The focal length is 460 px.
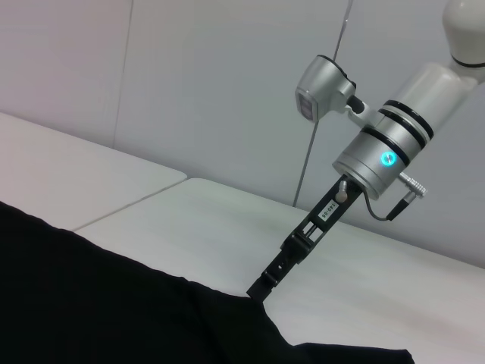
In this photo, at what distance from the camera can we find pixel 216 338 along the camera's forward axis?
40.4cm

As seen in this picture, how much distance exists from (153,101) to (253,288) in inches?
20.51

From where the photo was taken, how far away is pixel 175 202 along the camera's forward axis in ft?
2.38

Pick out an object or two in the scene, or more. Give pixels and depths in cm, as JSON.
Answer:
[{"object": "grey wall", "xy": [226, 90], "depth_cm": 84.3}]

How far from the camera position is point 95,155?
0.86m

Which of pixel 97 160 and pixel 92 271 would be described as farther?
pixel 97 160

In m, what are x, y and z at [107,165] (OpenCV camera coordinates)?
(-0.230, -0.034, 0.819)

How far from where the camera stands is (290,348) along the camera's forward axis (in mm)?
406

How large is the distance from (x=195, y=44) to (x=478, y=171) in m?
0.53

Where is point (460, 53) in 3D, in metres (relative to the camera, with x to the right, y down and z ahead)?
(0.206, -0.122, 0.432)

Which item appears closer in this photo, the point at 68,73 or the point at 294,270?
the point at 294,270

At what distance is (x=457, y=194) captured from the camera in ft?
2.50

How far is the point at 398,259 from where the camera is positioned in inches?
27.78

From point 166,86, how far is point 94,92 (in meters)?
0.16

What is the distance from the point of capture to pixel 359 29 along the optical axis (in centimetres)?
75.4

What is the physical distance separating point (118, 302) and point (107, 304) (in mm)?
11

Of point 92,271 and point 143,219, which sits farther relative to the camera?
point 143,219

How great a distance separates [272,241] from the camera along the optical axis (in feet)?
2.18
